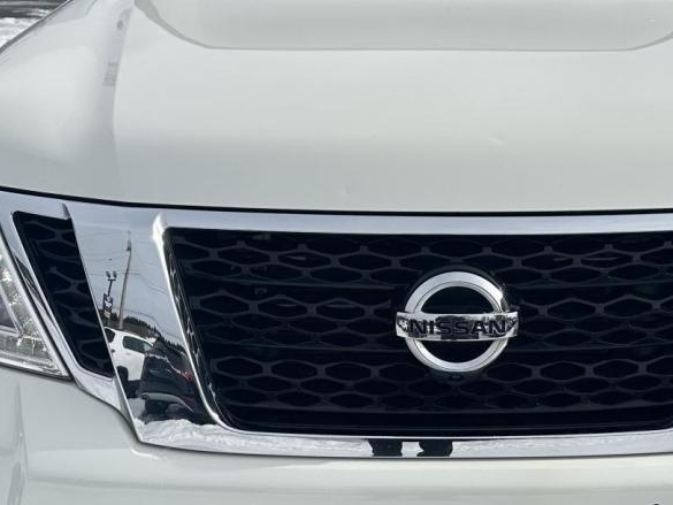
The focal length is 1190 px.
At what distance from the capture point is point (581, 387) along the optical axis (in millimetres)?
1889

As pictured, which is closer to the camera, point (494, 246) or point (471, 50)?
point (494, 246)

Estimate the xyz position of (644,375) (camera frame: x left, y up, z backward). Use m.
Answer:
(-0.50, -0.20, -1.88)

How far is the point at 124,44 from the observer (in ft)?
7.97

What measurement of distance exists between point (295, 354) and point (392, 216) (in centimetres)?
28

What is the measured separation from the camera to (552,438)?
6.14ft

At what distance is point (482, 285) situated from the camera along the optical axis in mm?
1823

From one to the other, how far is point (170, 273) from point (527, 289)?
1.85 ft

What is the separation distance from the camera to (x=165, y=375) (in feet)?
6.27

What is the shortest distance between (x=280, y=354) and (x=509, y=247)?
0.41 meters

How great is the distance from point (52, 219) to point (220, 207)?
0.30m

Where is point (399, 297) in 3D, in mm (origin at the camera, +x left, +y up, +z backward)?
(-101, -71, -1866)

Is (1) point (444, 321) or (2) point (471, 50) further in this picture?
(2) point (471, 50)

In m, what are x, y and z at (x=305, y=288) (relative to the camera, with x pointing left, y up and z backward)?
(0.05, -0.06, -1.89)

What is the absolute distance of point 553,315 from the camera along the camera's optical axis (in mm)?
1863

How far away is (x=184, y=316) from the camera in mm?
1906

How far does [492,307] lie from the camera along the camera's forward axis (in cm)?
183

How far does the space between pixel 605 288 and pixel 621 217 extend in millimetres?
119

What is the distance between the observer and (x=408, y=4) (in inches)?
105

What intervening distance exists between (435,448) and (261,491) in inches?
11.0

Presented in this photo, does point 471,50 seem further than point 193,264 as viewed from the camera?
Yes
